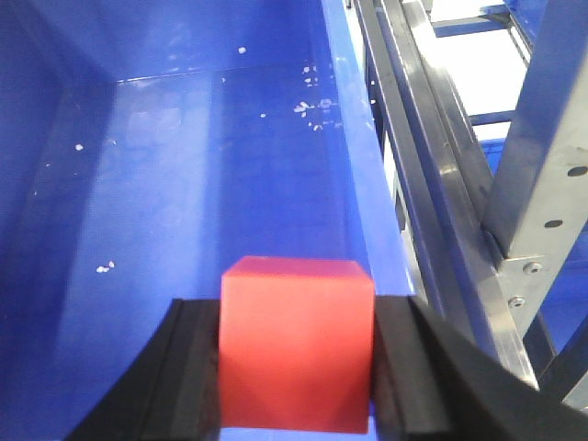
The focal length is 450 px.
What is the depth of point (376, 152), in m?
0.244
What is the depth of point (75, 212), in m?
0.454
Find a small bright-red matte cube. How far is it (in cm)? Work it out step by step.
Pixel: (296, 354)
Opposite edges: (218, 341), (372, 348)
Size in the image = sqrt((372 - 218)^2 + (348 - 341)^2) = 154 px
Real size: about 3.3 cm
Depth = focal length * real size / size in the image = 450 * 3.3 / 154 = 9.6 cm
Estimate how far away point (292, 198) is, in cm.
44.3
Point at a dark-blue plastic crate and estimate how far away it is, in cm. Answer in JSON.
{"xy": [183, 164], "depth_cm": 48.1}
